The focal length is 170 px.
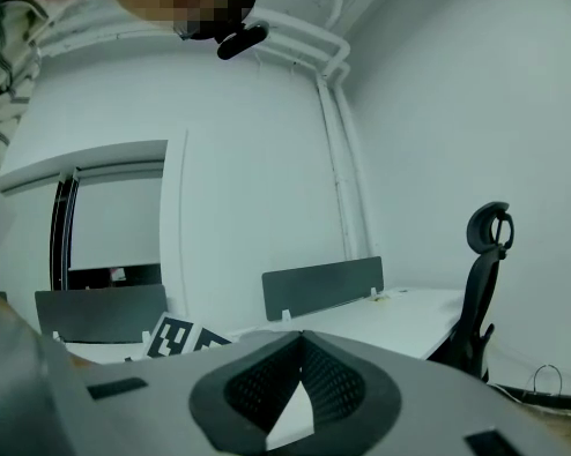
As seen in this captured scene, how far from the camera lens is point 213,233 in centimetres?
85.4

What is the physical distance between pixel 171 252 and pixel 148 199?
44.6cm

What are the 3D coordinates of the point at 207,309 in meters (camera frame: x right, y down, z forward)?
(-0.383, 0.385, 0.756)

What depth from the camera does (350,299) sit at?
0.906 metres

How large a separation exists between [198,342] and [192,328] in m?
0.017

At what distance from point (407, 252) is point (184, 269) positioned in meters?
1.316

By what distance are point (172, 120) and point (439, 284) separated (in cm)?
189.1

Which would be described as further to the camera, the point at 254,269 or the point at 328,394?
the point at 254,269

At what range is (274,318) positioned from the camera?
0.751m

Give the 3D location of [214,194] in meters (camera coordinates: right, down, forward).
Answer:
(-0.373, -0.179, 0.899)

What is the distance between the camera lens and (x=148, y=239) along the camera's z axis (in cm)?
87.9

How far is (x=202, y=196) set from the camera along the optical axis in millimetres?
875

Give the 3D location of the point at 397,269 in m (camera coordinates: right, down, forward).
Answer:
(0.777, 0.280, 1.052)

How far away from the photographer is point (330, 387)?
64mm

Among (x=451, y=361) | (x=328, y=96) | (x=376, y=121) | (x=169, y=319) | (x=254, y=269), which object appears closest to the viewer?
(x=169, y=319)

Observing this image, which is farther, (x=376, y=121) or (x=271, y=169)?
(x=376, y=121)

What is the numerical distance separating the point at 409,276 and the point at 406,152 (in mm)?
852

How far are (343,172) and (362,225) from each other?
0.408 m

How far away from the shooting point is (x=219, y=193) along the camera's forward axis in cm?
91.1

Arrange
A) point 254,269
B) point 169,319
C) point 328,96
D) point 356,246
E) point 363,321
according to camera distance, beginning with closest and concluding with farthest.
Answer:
point 169,319, point 363,321, point 254,269, point 356,246, point 328,96

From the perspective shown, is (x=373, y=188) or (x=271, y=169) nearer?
(x=271, y=169)

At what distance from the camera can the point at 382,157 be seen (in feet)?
3.858

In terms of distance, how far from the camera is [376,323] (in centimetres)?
57.1
